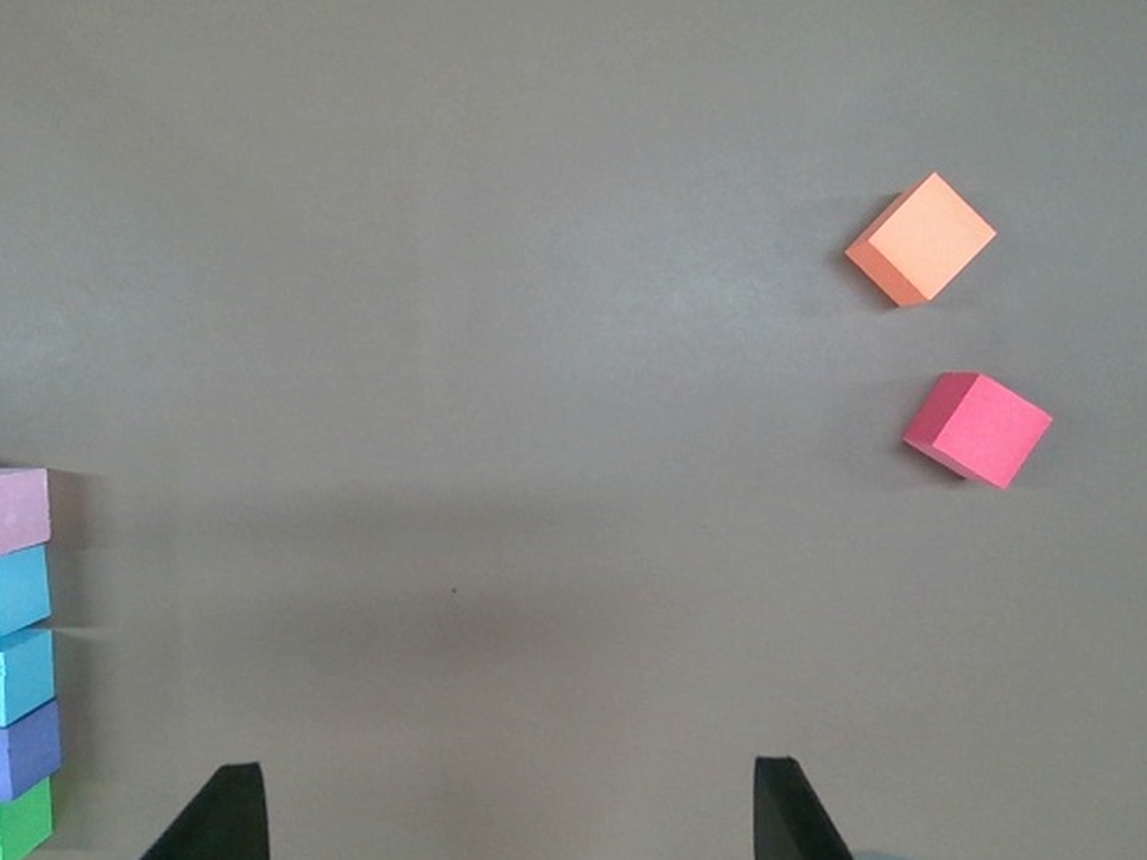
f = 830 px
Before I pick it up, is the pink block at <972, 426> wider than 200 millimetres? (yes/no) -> no
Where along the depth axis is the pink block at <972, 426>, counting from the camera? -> approximately 569 millimetres
